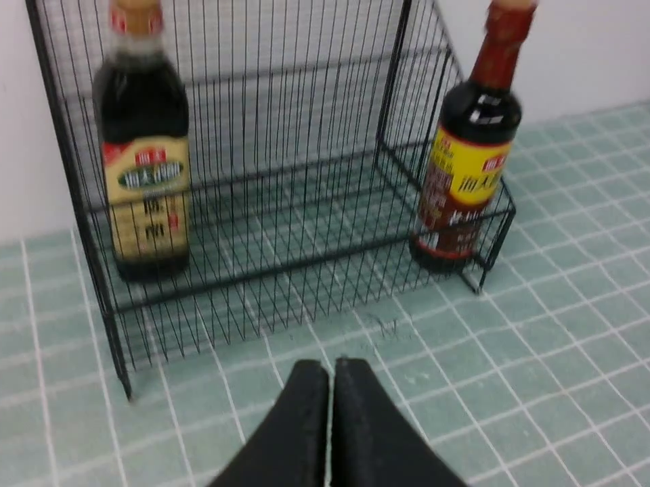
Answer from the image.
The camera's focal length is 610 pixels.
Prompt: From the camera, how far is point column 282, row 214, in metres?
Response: 0.692 metres

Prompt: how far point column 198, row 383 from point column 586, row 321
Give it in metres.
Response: 0.392 metres

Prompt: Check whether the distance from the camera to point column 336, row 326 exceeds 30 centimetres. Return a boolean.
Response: true

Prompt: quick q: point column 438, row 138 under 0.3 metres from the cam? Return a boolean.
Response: false

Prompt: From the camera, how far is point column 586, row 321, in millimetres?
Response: 630 millimetres

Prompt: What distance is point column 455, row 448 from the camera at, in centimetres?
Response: 50.8 centimetres

